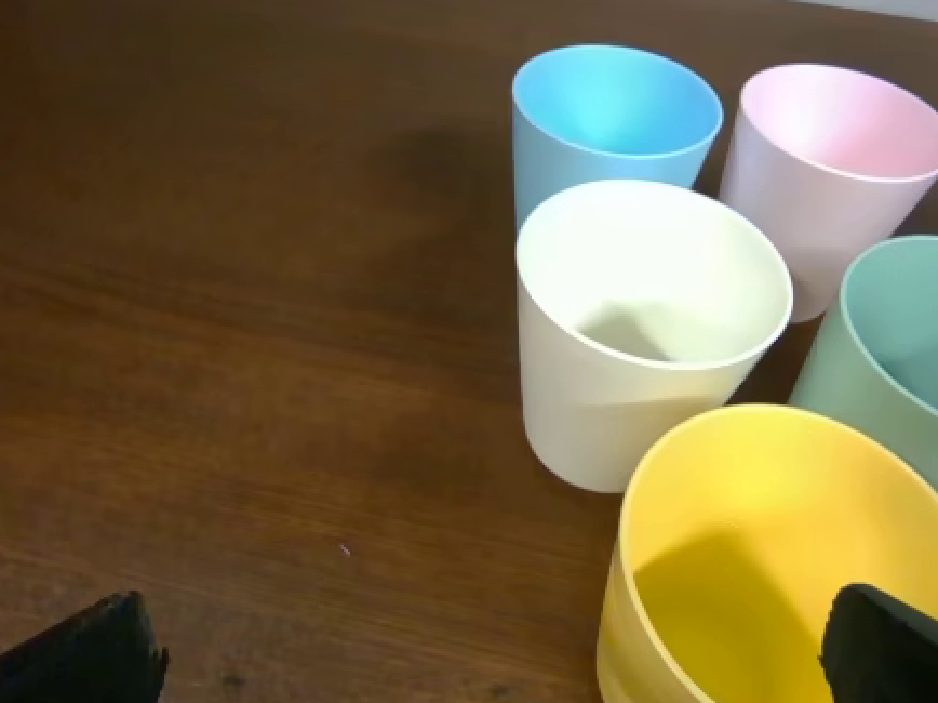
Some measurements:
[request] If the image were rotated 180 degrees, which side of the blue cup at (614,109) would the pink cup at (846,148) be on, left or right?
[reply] left
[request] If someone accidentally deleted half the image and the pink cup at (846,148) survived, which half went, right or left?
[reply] left
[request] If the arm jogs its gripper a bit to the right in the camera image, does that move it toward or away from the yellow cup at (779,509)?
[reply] toward
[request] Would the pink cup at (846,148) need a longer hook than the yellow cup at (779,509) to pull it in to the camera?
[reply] yes
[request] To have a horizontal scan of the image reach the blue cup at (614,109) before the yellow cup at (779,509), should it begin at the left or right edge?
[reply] left
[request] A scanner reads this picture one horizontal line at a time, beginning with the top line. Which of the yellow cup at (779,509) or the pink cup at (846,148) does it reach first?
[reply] the pink cup
